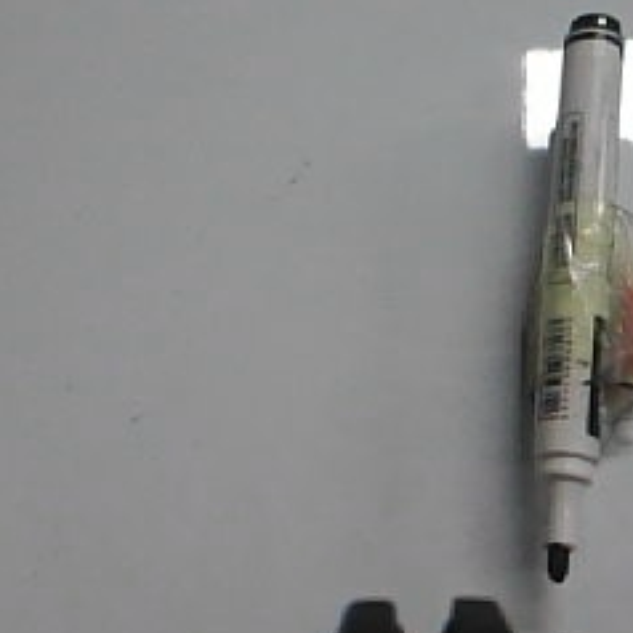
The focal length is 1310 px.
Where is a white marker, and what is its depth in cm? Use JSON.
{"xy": [570, 309], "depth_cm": 29.2}
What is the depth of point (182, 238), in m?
0.325
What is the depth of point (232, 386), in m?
0.310
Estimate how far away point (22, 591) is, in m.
0.291
